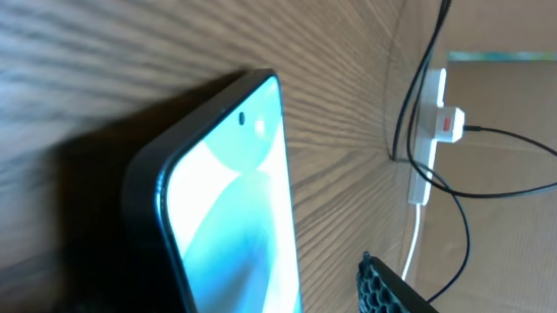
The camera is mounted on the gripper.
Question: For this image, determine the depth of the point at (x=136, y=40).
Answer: 74 mm

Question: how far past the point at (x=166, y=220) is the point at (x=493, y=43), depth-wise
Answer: 666 mm

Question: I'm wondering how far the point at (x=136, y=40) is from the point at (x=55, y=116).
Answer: 25 mm

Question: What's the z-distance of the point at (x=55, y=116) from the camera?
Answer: 61 mm

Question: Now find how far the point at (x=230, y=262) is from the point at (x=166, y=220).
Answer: 29 mm

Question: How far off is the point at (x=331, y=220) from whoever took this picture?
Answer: 208 mm

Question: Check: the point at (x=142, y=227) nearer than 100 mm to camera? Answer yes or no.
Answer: yes

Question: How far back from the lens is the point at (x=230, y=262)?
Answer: 84 mm

